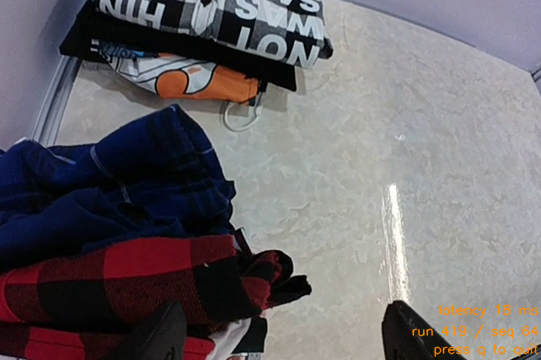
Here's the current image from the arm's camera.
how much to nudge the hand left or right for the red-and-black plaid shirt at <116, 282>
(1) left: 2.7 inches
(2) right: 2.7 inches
(1) left: 2.7 inches
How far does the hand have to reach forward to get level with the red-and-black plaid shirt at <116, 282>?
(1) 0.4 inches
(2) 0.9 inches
(2) 0.9 inches
